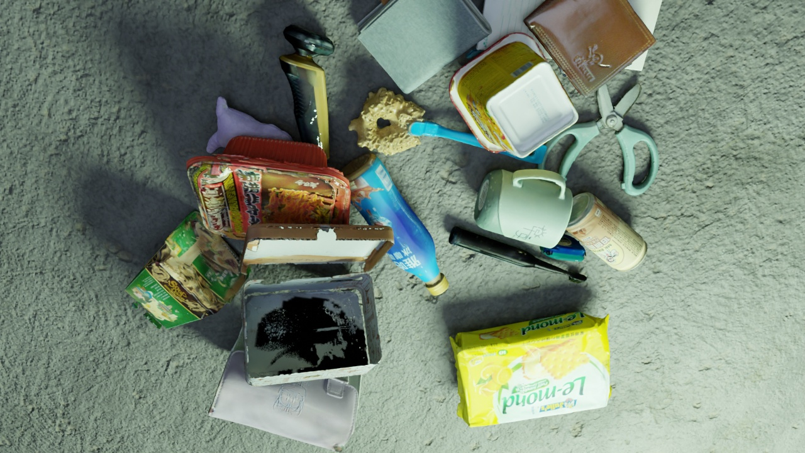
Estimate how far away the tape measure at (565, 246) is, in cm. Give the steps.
Edge pixels: (540, 247), (585, 256)
True size parallel to the image plane ≈ 6.3 cm
Size in the image = √((585 - 540)² + (256 - 247)²) = 46 px
Focal length ≈ 580 px
Depth = focal length · true size / size in the image = 580 · 6.3 / 46 = 79.4 cm
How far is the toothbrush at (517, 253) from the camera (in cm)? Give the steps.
Edge pixels: (449, 233), (586, 279)
True size parallel to the image plane ≈ 20.4 cm
Size in the image = √((586 - 449)² + (279 - 233)²) = 145 px
Depth = focal length · true size / size in the image = 580 · 20.4 / 145 = 81.6 cm
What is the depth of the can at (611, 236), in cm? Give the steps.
Edge pixels: (573, 198), (642, 259)
True size parallel to the image plane ≈ 12.6 cm
Size in the image = √((642 - 573)² + (259 - 198)²) = 92 px
Depth = focal length · true size / size in the image = 580 · 12.6 / 92 = 79.4 cm
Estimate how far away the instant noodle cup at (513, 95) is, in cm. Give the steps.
Edge pixels: (483, 52), (543, 144)
True size parallel to the image plane ≈ 12.2 cm
Size in the image = √((543 - 483)² + (144 - 52)²) = 110 px
Depth = focal length · true size / size in the image = 580 · 12.2 / 110 = 64.3 cm
